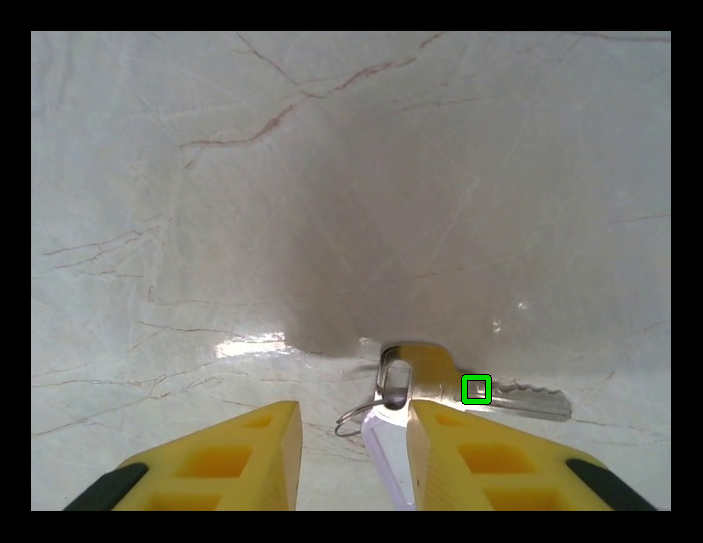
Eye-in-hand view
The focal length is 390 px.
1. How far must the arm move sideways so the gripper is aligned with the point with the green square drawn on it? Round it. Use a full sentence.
The left/right displacement of the point with the green square drawn on it relative to the tool tip is 0.03 meters to the right.
